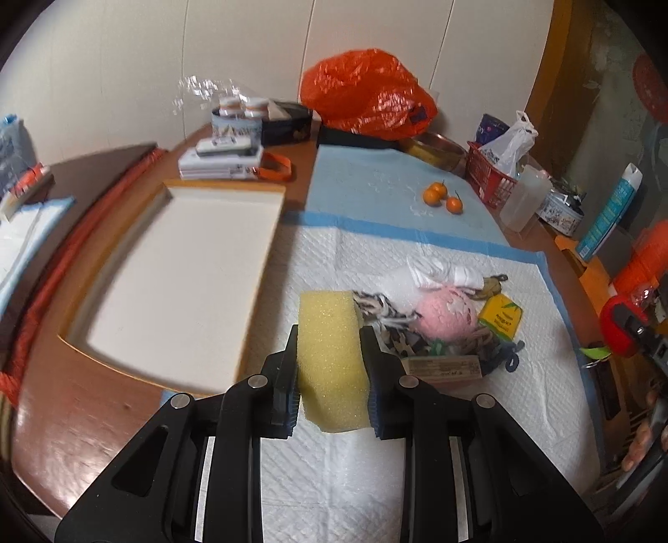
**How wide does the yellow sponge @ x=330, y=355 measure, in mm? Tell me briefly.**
The yellow sponge @ x=330, y=355: about 24 mm.

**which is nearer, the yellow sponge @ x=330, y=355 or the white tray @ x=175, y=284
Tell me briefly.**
The yellow sponge.

